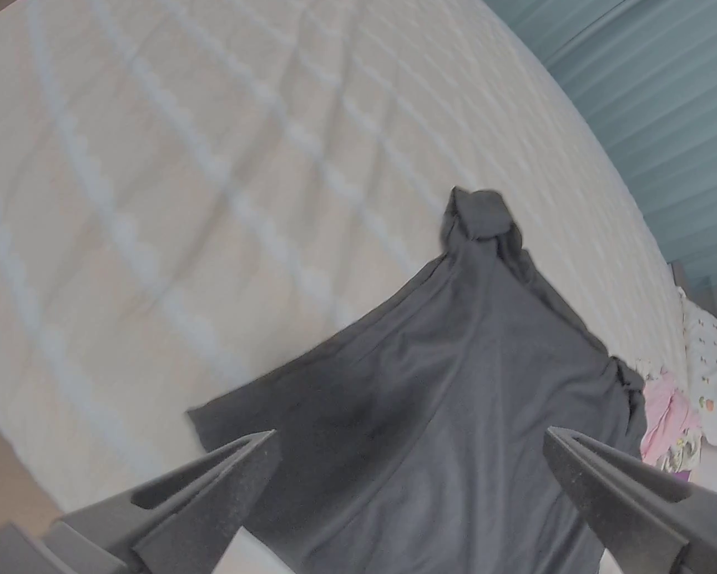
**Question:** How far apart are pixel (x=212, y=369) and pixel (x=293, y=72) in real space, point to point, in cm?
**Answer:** 26.8 centimetres

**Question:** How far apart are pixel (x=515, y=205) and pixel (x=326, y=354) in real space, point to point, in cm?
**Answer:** 30.9 centimetres

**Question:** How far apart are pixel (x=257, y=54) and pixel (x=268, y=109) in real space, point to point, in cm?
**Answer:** 8.0 centimetres

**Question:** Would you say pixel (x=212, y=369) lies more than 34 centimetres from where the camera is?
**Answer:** No

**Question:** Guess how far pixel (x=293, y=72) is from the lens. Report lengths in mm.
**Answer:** 243 millimetres

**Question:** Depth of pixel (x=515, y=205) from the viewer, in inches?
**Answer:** 13.2 inches

